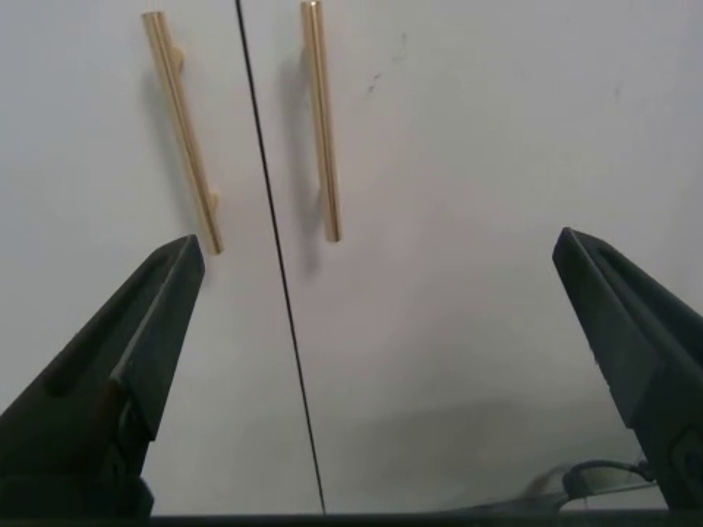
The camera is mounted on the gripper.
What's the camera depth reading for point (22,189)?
0.283 metres
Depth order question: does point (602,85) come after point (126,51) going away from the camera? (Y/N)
Y
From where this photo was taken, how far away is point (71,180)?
0.286 metres
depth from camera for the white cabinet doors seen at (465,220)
0.359 metres
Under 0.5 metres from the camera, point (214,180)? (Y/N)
Y
